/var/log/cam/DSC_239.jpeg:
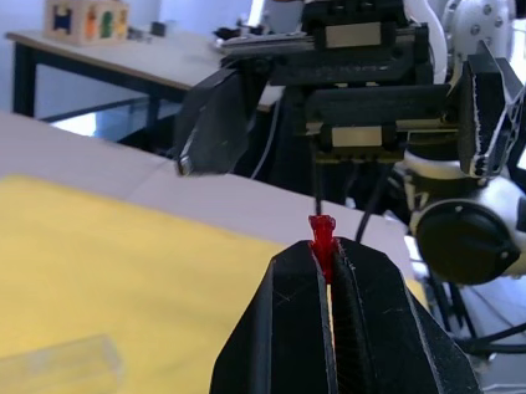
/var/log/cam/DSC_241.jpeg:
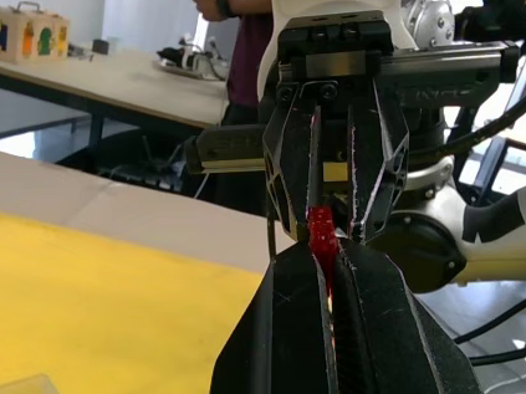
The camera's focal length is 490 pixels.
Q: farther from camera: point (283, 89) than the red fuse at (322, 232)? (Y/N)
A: Y
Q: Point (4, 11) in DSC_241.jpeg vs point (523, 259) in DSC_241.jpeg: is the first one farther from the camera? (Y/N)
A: Y
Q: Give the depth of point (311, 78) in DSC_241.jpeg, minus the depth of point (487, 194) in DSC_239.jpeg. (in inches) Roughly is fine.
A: -6 in
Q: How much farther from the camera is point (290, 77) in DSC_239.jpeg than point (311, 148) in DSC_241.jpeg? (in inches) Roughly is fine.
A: 2 in
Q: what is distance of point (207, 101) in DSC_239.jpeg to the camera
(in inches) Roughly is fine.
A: 6 in
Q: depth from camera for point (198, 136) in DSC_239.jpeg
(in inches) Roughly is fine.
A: 6 in
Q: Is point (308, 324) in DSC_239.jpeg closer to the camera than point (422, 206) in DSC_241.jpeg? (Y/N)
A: Y
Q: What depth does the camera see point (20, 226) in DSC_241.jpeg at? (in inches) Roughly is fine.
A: 21 in
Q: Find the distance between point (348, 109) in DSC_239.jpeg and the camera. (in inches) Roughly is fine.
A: 7 in
